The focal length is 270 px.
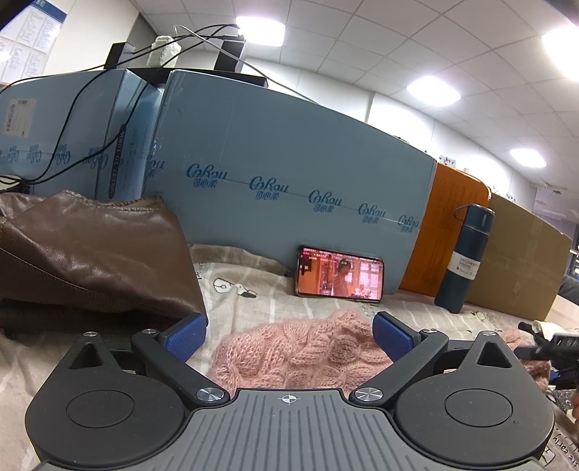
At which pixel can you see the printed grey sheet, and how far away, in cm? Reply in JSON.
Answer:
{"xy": [253, 294], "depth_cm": 31.4}

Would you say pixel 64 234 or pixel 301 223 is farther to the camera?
pixel 301 223

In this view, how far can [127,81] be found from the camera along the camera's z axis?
0.280m

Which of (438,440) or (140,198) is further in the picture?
(140,198)

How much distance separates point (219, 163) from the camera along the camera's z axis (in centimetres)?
32.8

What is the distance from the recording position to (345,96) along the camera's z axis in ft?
11.811

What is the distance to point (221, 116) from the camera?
310 mm

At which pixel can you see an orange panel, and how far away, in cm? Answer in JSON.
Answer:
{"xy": [449, 225], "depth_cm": 48.5}

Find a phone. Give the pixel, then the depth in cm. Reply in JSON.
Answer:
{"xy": [340, 274], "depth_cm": 40.0}

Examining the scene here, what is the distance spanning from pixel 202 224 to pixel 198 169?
0.073 meters

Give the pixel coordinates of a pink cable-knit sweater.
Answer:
(300,348)

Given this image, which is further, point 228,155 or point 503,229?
point 503,229

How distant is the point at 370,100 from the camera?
3.619 metres

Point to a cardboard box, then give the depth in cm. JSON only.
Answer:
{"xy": [521, 261], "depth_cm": 51.2}

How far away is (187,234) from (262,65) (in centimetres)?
409.6

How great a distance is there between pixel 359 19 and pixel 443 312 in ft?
8.909

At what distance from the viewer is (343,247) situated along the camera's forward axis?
418mm

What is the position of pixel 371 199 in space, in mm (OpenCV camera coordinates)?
(126, -75, 407)

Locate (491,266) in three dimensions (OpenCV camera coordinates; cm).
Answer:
(48.7, 4.5, 52.5)

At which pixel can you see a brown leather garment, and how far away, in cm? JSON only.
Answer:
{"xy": [91, 254], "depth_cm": 15.3}

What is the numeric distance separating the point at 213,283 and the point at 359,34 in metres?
3.022

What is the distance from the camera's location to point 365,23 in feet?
6.122

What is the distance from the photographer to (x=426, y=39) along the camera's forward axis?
176.4 cm
